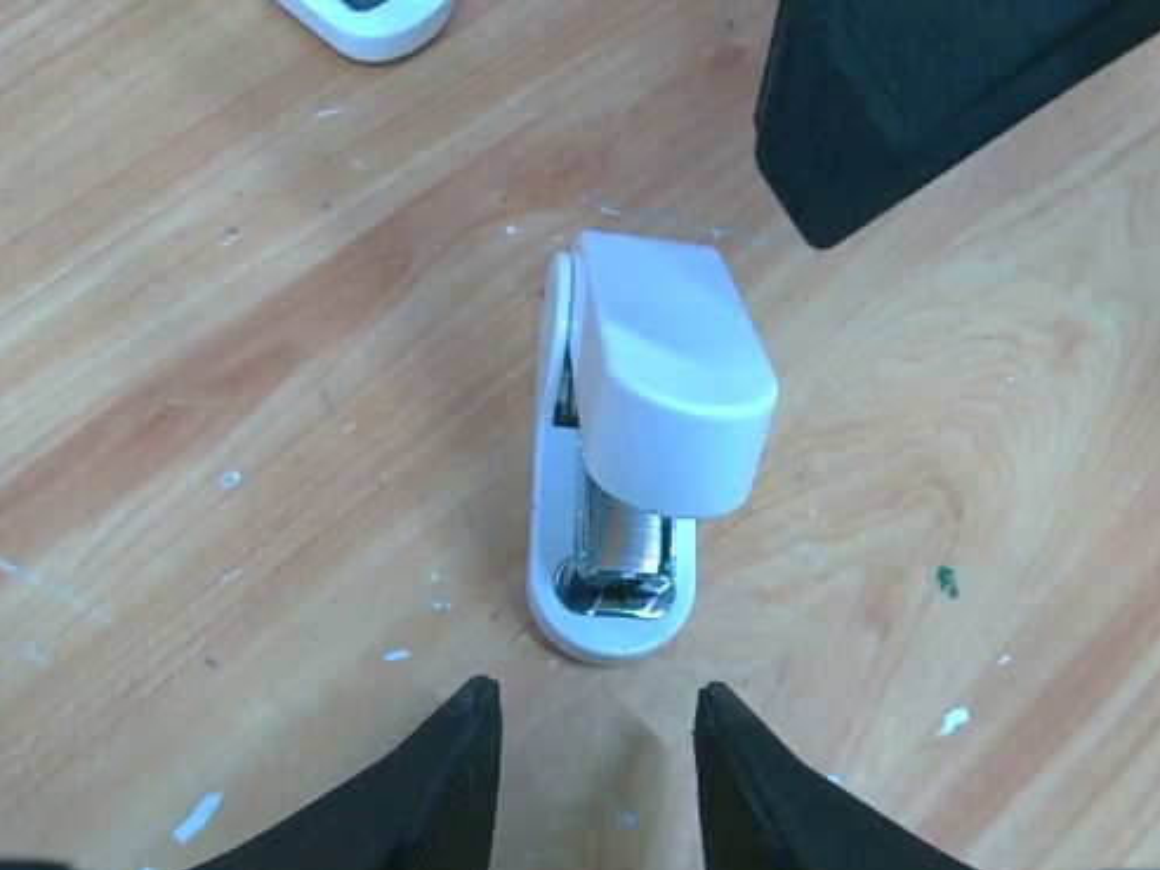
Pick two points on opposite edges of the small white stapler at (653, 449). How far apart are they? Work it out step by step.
True span ~ 6.4 cm
Edges: (642, 656), (665, 242)
Span in the image = sqrt((665 - 642)**2 + (656 - 242)**2) = 415 px
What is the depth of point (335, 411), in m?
0.173
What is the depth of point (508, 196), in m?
0.191
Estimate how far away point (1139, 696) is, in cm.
18.6
